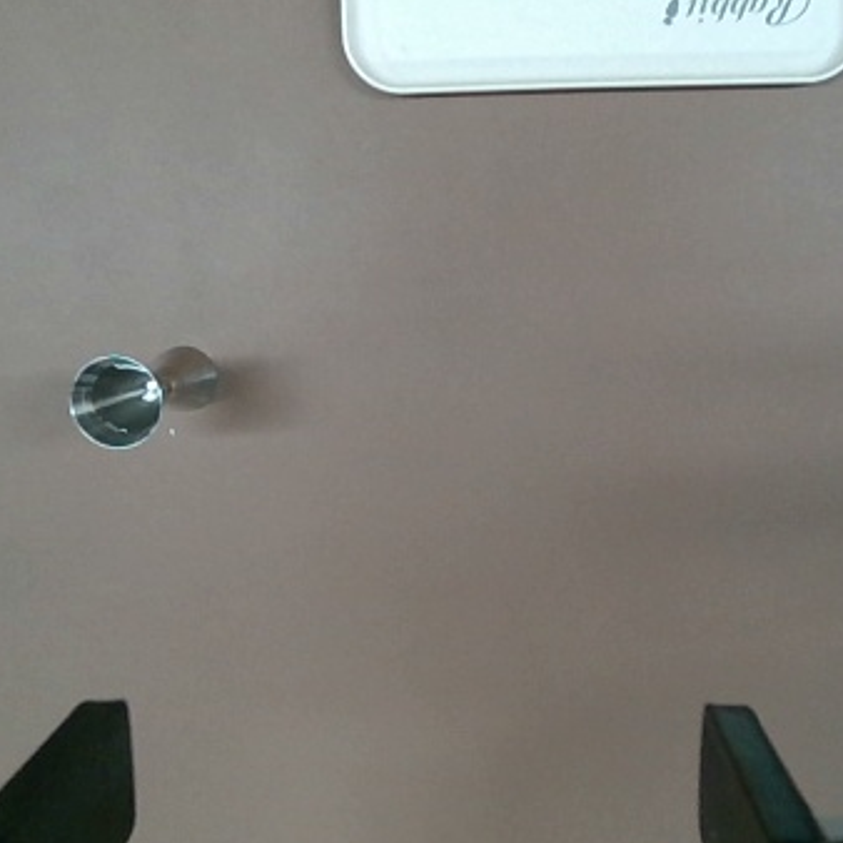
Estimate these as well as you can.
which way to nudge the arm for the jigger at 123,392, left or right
Pretty sure it's left.
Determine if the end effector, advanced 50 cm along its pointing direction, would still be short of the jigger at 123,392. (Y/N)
N
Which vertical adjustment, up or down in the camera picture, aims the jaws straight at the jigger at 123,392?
Up, toward the jigger at 123,392.
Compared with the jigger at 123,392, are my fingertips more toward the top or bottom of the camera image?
The fingertips are nearer the bottom of the camera image than the jigger at 123,392.
